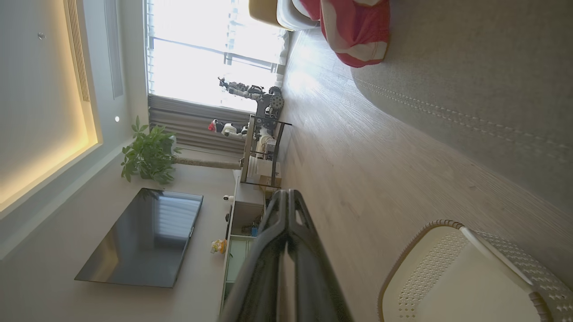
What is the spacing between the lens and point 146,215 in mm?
2504

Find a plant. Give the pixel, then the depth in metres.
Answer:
[150, 154], 3.367 metres

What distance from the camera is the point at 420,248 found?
402 mm

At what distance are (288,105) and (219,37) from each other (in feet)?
5.903

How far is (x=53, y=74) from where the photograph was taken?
2.506 meters

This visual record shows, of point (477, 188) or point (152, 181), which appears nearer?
point (477, 188)

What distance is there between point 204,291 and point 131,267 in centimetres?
69.7

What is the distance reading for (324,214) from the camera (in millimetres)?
1275

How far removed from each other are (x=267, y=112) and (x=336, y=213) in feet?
8.981

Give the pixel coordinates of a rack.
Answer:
(246,153)

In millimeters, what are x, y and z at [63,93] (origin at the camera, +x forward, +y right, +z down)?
(2681, -2767, -844)

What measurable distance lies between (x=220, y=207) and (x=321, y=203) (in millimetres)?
1873

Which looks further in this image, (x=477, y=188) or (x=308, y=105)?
(x=308, y=105)

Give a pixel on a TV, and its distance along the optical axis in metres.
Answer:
(143, 236), 2.258 metres

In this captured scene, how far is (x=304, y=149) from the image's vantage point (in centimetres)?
189.0

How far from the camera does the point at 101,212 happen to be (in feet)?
8.441

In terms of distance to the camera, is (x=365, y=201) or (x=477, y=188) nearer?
(x=477, y=188)

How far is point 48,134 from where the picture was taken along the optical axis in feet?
8.369

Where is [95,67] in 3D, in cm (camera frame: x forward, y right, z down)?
(301.6, -263.6, -129.5)

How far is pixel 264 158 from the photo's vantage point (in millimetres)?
2956
